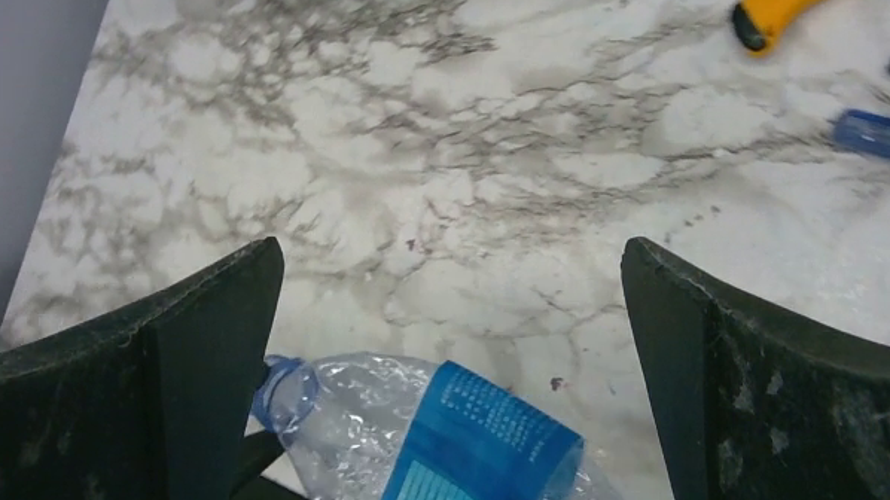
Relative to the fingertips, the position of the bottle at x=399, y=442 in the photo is lower.
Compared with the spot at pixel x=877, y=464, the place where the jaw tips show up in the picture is higher.
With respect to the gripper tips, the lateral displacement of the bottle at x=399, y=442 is 24 millimeters left.
